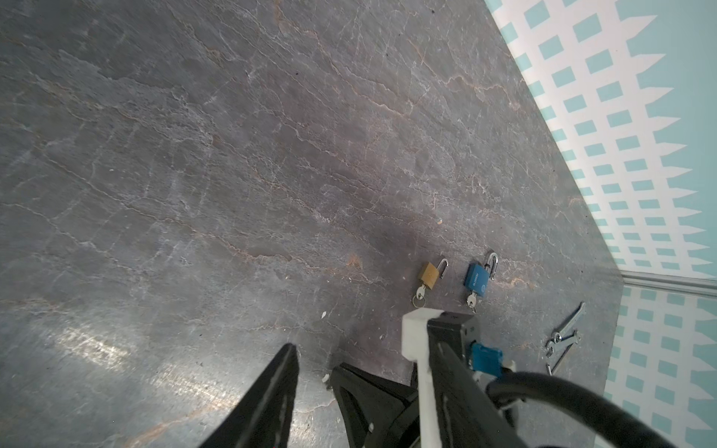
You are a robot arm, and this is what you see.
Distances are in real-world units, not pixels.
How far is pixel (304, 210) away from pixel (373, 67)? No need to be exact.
178 millimetres
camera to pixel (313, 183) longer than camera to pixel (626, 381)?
no
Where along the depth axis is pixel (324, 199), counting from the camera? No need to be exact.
257 millimetres
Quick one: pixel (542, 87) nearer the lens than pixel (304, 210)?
no
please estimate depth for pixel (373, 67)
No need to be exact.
292 millimetres
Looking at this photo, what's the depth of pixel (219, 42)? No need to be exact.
212 millimetres
